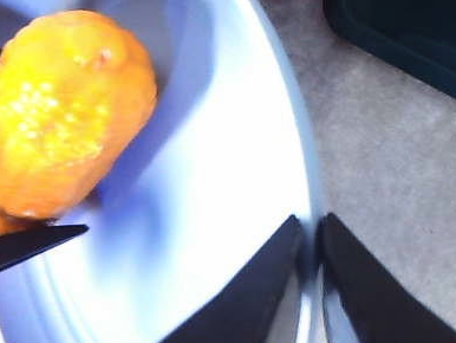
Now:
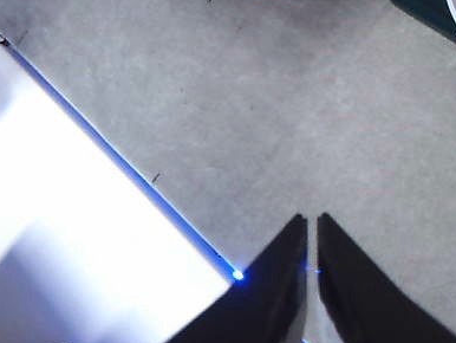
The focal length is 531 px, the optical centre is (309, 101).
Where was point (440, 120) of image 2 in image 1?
[427, 207]
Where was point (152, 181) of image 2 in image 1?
hidden
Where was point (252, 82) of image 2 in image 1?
hidden
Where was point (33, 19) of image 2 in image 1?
out of view
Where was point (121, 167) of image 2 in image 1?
hidden
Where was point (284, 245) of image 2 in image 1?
on the gripper
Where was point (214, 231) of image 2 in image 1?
out of view
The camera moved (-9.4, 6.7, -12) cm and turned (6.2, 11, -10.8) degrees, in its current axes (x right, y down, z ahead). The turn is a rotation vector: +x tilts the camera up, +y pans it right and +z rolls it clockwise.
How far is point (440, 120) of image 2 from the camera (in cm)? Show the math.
Match in image 1: (427, 207)
Lens distortion: small
Corrected for the turn = (427, 207) rotated by (-6.2, -11, 10.8) degrees = (298, 276)
Shift in y = 276 - 120 = 156 px
Pixels from centre = 276 - 101 = 175 px
Depth = (focal length * move down - pixels from centre * move ahead) / shift = (531 * 6.7 - 175 * (-12)) / 156 = (3557.7 - (-2100)) / 156 = 5657.7 / 156 = 36.3 cm
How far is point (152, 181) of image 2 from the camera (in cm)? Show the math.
Match in image 1: hidden, so can't triangulate
Depth ≈ 43.0 cm
